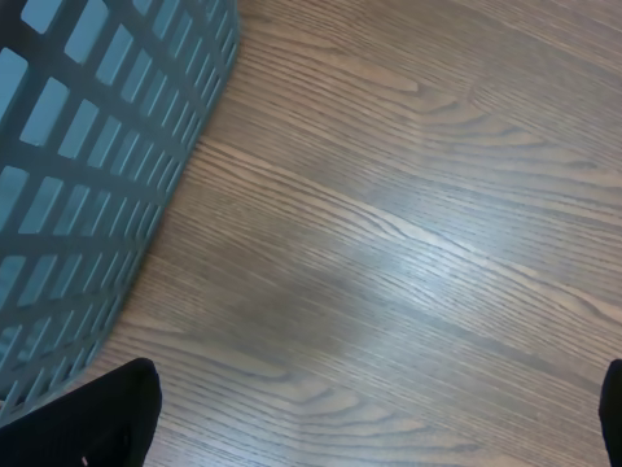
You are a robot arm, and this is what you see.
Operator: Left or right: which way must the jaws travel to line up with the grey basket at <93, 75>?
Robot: Left.
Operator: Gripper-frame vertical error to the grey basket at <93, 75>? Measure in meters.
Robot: 0.055 m up.
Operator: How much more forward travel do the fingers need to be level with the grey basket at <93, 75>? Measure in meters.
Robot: 0.118 m.
